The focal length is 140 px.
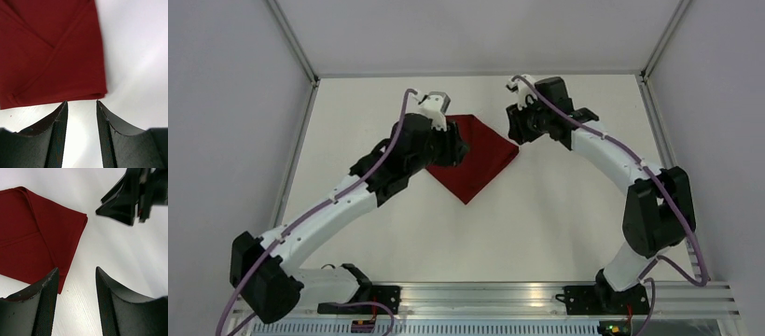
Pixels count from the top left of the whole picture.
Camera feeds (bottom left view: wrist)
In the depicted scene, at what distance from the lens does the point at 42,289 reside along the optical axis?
0.288 ft

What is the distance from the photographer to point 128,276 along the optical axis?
443mm

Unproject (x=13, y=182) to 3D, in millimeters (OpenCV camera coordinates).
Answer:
(-199, -198, 376)

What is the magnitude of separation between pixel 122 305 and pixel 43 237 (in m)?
0.340

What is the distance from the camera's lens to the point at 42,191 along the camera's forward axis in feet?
1.313

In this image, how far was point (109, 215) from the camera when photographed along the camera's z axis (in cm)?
26.6

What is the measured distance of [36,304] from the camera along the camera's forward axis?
0.231 ft

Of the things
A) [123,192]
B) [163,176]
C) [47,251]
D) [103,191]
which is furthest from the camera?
[103,191]

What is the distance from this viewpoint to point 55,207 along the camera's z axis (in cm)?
40.2

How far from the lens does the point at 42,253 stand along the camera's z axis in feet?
1.176

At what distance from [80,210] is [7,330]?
0.415 metres

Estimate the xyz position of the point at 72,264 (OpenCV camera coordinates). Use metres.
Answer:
(-0.032, 0.034, 0.385)

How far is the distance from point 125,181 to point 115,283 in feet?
0.510

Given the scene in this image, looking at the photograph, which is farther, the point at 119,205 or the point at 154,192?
the point at 119,205

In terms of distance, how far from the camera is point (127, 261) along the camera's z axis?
1.488 ft

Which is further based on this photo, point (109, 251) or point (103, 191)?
point (103, 191)

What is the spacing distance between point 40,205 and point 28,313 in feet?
1.239
